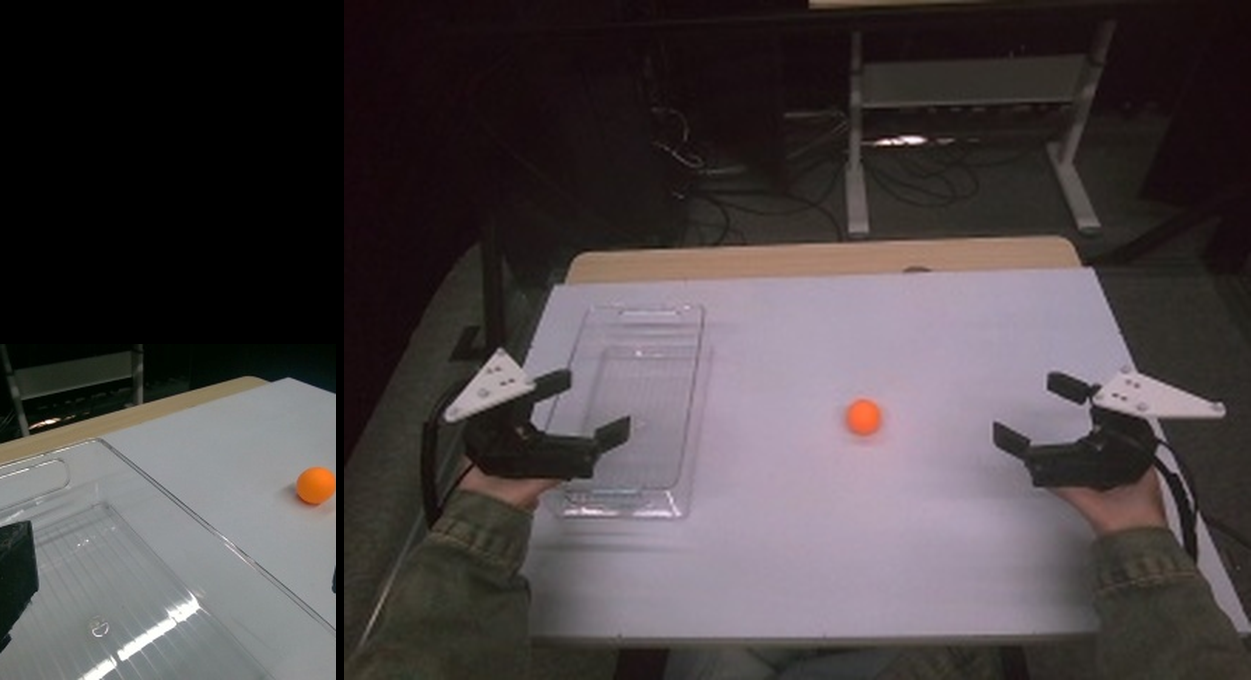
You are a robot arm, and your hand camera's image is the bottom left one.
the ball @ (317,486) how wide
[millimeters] 44 millimeters
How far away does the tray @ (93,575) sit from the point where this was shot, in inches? 10.0 inches
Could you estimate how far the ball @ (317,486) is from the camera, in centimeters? 31.8 centimeters
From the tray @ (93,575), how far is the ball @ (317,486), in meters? 0.245 meters
